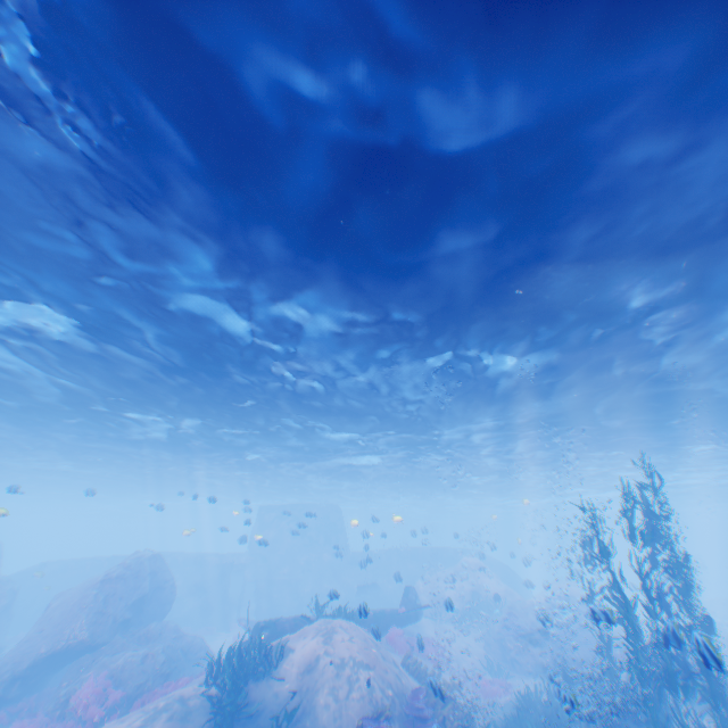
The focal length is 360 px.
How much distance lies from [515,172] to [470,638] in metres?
28.8

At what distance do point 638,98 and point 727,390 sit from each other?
16.8 meters

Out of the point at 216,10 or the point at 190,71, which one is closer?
the point at 216,10

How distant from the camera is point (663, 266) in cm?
937

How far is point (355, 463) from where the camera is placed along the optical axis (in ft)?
101

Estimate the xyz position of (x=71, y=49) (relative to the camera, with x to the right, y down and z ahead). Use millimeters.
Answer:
(-4344, -4665, 5398)

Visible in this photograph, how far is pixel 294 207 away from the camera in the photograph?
309 inches

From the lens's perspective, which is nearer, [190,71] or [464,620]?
[190,71]

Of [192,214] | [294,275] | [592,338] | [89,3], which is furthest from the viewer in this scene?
[592,338]

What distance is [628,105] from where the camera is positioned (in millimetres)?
6004

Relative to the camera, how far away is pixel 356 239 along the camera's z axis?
28.3 feet

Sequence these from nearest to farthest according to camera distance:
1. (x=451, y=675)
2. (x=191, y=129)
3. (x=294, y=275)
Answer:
(x=191, y=129), (x=294, y=275), (x=451, y=675)

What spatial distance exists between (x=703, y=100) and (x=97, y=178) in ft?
35.9

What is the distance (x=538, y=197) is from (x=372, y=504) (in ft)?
183

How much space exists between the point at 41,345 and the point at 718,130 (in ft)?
64.0

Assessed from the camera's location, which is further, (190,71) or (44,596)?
(44,596)

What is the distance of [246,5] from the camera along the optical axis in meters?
4.94

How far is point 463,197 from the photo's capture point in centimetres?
759

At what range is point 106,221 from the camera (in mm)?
8219

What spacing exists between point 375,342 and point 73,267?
8.92 meters

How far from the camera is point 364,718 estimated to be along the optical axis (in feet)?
34.3

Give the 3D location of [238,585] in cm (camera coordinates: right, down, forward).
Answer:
(-1361, 2395, 3941)

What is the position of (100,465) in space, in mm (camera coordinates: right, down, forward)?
(-23444, 9064, 32406)
